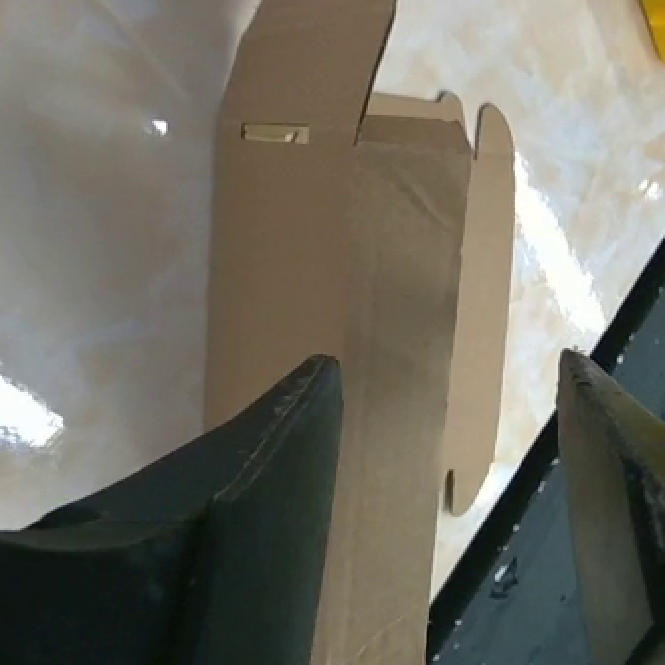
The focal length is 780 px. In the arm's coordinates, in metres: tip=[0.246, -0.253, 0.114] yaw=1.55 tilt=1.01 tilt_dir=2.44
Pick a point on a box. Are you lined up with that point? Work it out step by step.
Box: pixel (363, 228)
Where the gripper would land if it went straight down: (390, 357)
Gap right in the image ≈ -0.005 m
Gap up in the image ≈ 0.027 m
Image right, in the arm's axes = (cos(yaw), sin(yaw)) = (cos(1.55), sin(1.55)) = (0.021, 1.000)
Image up, in the arm's axes = (-sin(yaw), cos(yaw)) = (-1.000, 0.021)
Move = gap right * image right + gap up * image up = -0.005 * (0.021, 1.000) + 0.027 * (-1.000, 0.021) = (-0.027, -0.004) m
Target = tip + move = (0.246, -0.253) + (-0.027, -0.004) = (0.219, -0.257) m
Length of the move = sqrt((-0.027)^2 + (-0.004)^2) = 0.027 m
Lined up (within 0.02 m)? 0.027 >= 0.02, so no
